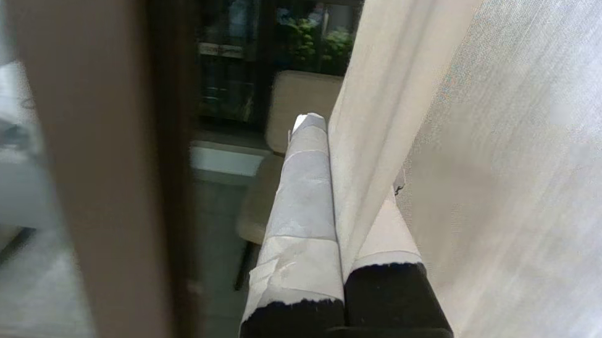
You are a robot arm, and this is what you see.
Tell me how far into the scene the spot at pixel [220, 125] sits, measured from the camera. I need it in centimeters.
Depth: 194.6 centimeters.

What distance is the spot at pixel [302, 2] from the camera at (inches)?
About 63.8 inches.

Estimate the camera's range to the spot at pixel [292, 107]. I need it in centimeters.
Looks like 158.6 centimeters.

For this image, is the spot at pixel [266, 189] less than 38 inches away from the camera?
no

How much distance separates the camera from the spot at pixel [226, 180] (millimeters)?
1979 millimeters from the camera.

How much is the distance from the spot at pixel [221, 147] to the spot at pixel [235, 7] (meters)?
I'd say 0.643 meters.

